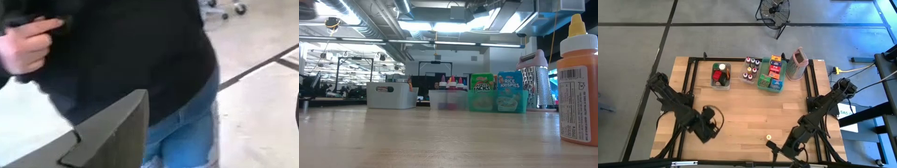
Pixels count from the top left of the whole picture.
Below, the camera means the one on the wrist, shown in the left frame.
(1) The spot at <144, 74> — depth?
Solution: It's about 58.3 cm away.
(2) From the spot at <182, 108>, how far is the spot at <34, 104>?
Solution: Best guess: 241.5 cm.
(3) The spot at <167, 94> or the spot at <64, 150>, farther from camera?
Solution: The spot at <167, 94>, I'd say.
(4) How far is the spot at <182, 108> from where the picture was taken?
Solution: Roughly 66.5 cm.
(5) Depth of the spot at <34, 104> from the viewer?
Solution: It's roughly 285.4 cm from the lens.
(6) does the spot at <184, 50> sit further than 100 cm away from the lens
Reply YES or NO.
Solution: NO.
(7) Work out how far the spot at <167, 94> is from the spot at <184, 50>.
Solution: I'd say 9.2 cm.
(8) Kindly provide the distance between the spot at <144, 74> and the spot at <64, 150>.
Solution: It comes to 51.4 cm.
